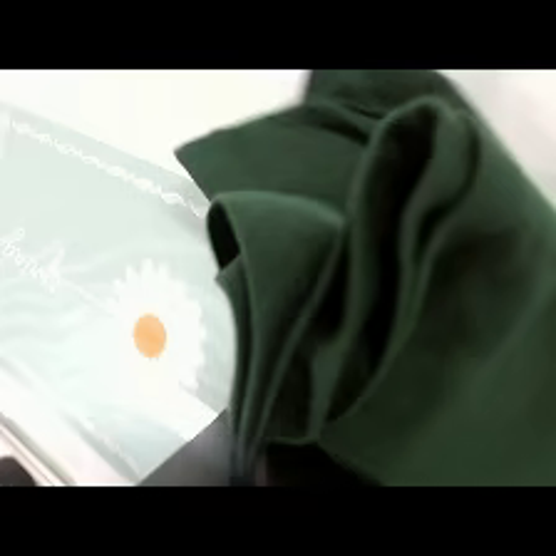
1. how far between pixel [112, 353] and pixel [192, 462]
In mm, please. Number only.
394
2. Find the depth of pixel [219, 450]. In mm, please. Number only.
152
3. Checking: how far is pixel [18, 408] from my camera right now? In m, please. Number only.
0.624
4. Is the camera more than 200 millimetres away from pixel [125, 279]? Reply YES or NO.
YES
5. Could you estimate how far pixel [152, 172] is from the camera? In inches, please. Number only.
18.6
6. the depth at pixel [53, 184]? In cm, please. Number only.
55.7
